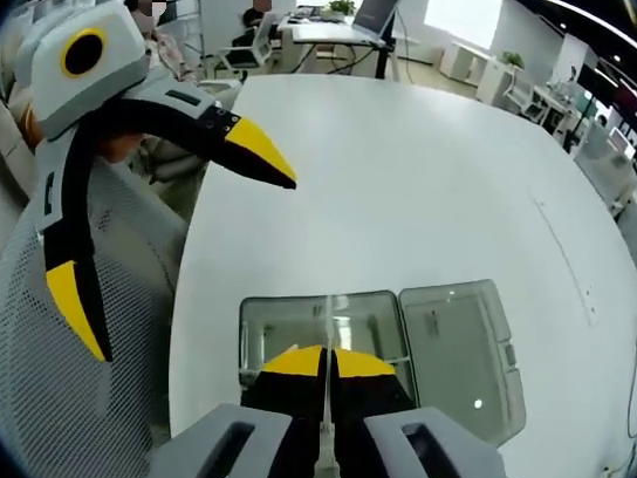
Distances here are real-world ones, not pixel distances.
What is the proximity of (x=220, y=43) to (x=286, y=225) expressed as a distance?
11.756 feet

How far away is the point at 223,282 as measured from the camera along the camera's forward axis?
226 mm

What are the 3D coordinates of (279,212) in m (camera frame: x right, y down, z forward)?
(-0.045, -0.030, 0.279)

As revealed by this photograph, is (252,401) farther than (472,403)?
No

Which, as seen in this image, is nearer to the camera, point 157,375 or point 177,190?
point 157,375

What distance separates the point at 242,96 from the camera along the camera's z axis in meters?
0.470

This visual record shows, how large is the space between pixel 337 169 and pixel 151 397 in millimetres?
352

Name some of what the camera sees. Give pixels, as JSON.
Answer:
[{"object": "open clear-grey plastic box", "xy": [260, 328]}, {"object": "thin clear divider", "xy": [328, 320]}]

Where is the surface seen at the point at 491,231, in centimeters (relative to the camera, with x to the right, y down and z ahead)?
(23.9, -1.0, 28.3)

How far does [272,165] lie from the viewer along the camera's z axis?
12.9 centimetres

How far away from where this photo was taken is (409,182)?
1.065ft

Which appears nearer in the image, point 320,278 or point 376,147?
point 320,278

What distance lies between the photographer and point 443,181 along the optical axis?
1.098 ft

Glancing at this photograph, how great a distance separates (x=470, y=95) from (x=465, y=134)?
12.246 ft

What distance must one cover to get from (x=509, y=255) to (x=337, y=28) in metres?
0.920

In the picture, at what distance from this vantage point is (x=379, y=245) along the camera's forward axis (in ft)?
0.854

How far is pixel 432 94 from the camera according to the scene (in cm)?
57.5

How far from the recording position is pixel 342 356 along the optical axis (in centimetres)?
9.4
